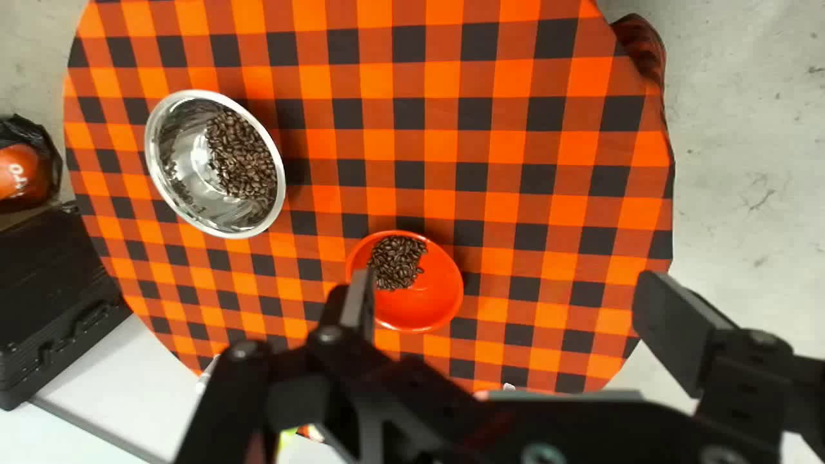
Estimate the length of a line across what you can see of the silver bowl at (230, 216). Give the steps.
Physical size ≈ 19.6 cm
Opposite edges: (156, 106), (272, 222)
Apparent size = √((272 − 156)² + (222 − 106)²) = 164 px
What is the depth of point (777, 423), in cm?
8.3
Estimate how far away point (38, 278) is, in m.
1.467
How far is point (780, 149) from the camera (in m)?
1.171
